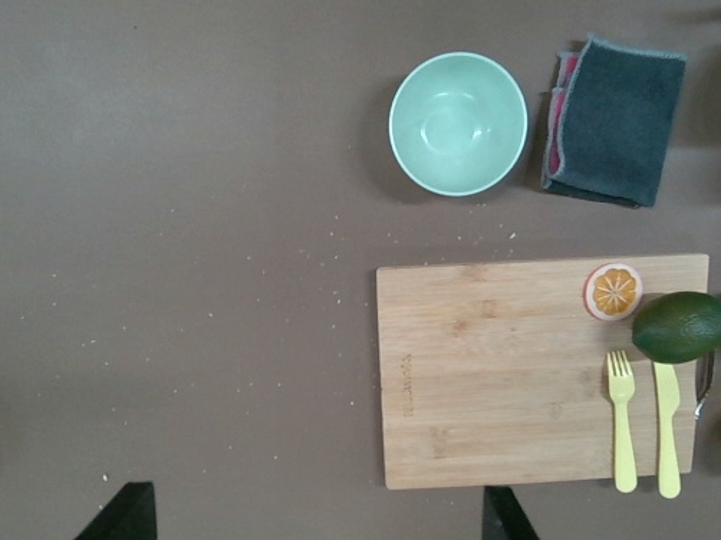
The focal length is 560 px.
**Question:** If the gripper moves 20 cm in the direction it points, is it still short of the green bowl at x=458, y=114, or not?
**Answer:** Yes.

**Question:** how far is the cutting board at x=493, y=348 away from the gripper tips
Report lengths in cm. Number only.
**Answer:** 42.2

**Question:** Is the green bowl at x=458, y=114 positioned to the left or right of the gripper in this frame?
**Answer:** right

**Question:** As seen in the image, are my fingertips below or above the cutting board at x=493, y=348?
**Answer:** Below.

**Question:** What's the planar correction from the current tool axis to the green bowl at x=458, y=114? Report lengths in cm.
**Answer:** 10.4 right and 18.6 up

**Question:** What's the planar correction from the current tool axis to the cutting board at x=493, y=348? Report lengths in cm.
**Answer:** 14.8 right and 3.8 down

